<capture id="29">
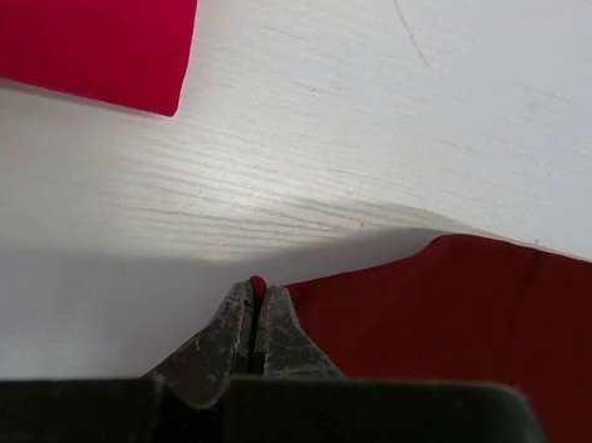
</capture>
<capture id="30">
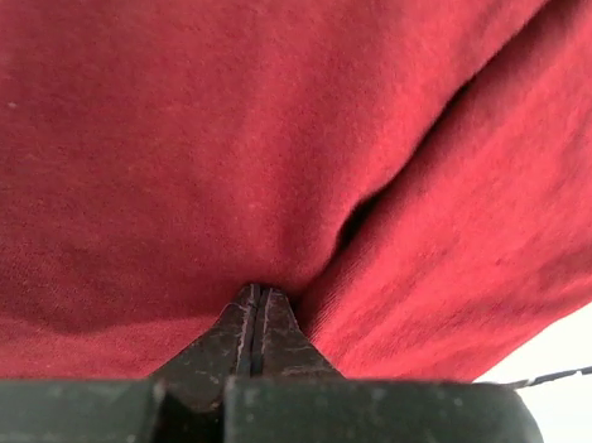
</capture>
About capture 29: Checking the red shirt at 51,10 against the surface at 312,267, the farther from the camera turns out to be the surface at 312,267.
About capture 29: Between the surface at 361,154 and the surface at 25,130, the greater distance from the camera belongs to the surface at 361,154.
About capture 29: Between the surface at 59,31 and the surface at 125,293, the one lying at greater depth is the surface at 125,293.
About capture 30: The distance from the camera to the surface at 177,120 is 0.105 m.
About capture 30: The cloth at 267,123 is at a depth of 0.112 m.
